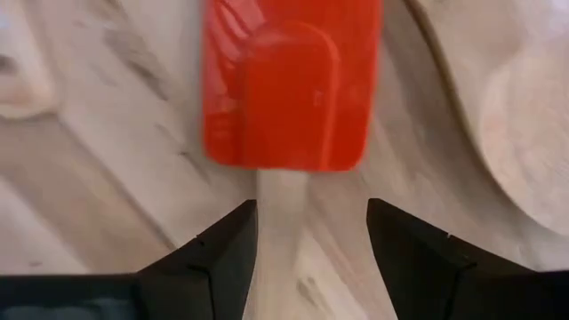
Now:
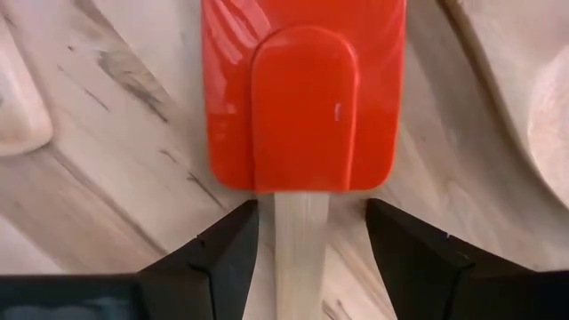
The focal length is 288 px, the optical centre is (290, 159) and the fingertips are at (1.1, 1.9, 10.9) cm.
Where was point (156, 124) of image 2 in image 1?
[154, 101]
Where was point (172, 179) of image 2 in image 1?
[166, 153]
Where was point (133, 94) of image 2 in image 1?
[136, 71]
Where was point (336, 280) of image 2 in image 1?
[310, 257]
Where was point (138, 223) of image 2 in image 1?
[132, 195]
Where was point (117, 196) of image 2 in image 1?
[114, 167]
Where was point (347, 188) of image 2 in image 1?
[323, 168]
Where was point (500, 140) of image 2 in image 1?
[458, 137]
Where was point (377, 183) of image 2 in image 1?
[349, 166]
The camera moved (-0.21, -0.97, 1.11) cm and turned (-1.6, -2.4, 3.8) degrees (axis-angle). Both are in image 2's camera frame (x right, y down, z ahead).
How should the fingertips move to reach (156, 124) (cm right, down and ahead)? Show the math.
Match in image 1: (154, 101)
Lens distortion: small
Without the rotation = (154, 101) rotated by (1.6, 2.4, -3.8) degrees = (164, 102)
Parallax in y = 102 − 124 = -22 px
Pixels from centre = 102 − 159 = -57 px
Depth = (focal length × move down − pixels from centre × move ahead) / parallax = (288 × (-0.97) − (-57) × 1.11) / (-22) = (-279.36 − (-63.27)) / (-22) = -216.09 / (-22) = 9.8 cm
Right of the camera = (x − centre x) × depth / focal length = (156 − 290) × 9.8 / 288 = -4.6 cm
Down from the camera = (y − centre y) × depth / focal length = (124 − 159) × 9.8 / 288 = -1.2 cm
Offset = (right, down, depth) − fingertips = (-4.6, -1.2, 9.8) − (1.1, 1.9, 10.9) = (-5.7, -3.1, -1.1) cm
Would the fingertips close on that exact spot? no
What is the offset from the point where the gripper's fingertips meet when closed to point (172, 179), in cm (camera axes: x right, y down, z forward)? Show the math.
Match in image 1: (166, 153)
Lens distortion: small
Without the rotation = (166, 153) rotated by (1.6, 2.4, -3.8) degrees = (180, 153)
Parallax in y = 153 − 179 = -26 px
Pixels from centre = 153 − 159 = -6 px
Depth = (focal length × move down − pixels from centre × move ahead) / parallax = (288 × (-0.97) − (-6) × 1.11) / (-26) = (-279.36 − (-6.66)) / (-26) = -272.7 / (-26) = 10.5 cm
Right of the camera = (x − centre x) × depth / focal length = (172 − 290) × 10.5 / 288 = -4.3 cm
Down from the camera = (y − centre y) × depth / focal length = (179 − 159) × 10.5 / 288 = 0.7 cm
Offset = (right, down, depth) − fingertips = (-4.3, 0.7, 10.5) − (1.1, 1.9, 10.9) = (-5.4, -1.2, -0.4) cm
Would the fingertips close on that exact spot? no
